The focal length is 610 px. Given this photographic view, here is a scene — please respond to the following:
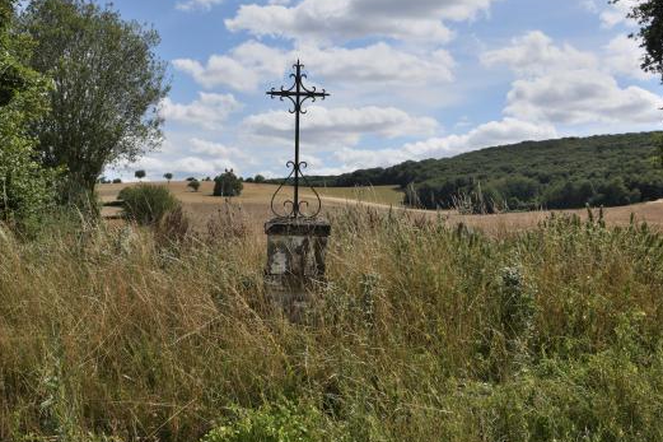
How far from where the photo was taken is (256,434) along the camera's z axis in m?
3.35

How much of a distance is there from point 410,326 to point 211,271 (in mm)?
1810

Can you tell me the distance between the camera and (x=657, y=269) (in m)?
6.50

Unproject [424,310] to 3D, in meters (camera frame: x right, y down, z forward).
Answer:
(0.77, 0.75, 5.17)

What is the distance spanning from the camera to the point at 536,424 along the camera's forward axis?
13.2 feet

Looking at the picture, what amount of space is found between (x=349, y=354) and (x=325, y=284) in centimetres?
97

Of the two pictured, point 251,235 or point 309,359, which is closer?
point 309,359

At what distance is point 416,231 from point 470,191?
6.34 ft

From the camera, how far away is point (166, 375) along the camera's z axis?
13.1 ft

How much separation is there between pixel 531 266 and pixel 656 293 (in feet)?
3.76

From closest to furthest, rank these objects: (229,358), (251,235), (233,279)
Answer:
(229,358)
(233,279)
(251,235)

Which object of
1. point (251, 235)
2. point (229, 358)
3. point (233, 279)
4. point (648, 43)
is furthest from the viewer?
point (648, 43)

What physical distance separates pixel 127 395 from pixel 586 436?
9.54ft

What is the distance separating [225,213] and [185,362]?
391 cm

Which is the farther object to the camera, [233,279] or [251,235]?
[251,235]

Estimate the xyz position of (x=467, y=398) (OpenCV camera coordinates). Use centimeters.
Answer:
(90, 118, 414)

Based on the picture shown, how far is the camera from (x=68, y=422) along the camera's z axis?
10.7 ft

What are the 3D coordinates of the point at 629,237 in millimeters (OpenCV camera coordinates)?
(3337, 188, 7112)

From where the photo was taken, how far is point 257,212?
1053cm

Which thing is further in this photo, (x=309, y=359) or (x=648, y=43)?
(x=648, y=43)

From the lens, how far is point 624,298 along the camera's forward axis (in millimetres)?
5857

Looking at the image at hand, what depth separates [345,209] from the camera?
7641 mm

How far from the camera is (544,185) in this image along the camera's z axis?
2208 cm
